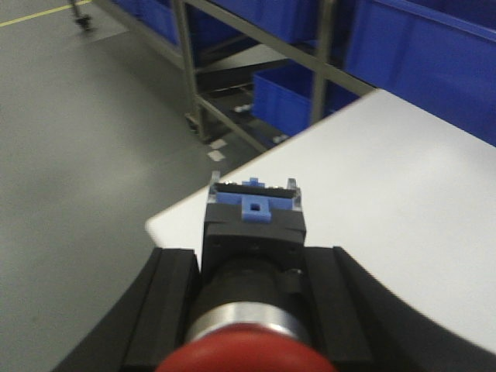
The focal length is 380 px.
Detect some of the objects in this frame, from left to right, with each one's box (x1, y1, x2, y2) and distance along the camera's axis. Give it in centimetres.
- metal shelf rack: [93, 0, 374, 152]; 159.7 cm
- blue plastic bin: [140, 0, 239, 50]; 154.5 cm
- blue plastic bin: [252, 64, 358, 136]; 134.9 cm
- blue plastic bin: [346, 0, 496, 145]; 69.2 cm

